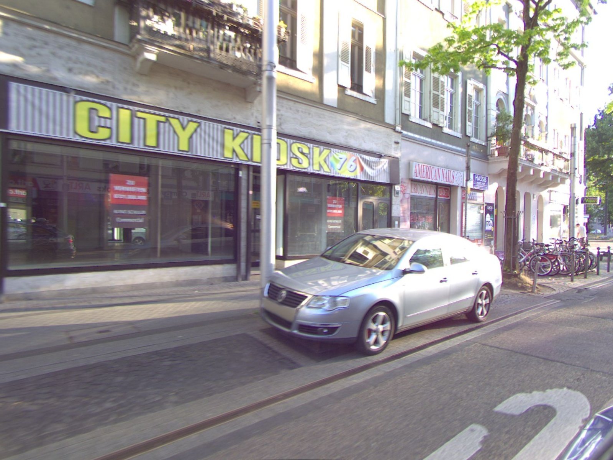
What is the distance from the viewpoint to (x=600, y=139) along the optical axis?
49.0 meters

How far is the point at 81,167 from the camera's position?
1217cm

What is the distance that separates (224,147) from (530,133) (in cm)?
1971

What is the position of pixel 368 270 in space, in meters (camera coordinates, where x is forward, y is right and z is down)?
(4.91, 0.80, 0.50)

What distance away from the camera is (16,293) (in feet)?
20.2

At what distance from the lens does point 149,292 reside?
7236 millimetres

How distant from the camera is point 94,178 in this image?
1237 centimetres

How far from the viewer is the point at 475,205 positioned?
1707cm

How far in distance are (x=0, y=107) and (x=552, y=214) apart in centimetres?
2661

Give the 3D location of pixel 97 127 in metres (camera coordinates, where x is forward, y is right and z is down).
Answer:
(6.76, -3.75, -1.77)

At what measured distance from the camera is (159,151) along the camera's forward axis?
24.6 feet

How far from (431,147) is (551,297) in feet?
24.9

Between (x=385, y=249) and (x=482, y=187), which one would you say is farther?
(x=482, y=187)

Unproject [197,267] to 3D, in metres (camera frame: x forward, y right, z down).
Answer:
(8.23, -2.35, 0.78)

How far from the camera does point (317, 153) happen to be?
1020cm

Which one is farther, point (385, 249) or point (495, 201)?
point (495, 201)

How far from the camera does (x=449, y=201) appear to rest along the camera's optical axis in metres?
16.2

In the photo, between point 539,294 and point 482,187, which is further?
point 482,187

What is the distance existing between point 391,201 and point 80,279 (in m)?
9.28

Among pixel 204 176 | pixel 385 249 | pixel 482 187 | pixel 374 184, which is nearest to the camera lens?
pixel 385 249

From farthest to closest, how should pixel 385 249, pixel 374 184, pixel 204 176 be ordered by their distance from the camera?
pixel 204 176, pixel 374 184, pixel 385 249

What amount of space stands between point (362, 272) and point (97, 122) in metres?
5.40

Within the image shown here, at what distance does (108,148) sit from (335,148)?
19.3 feet
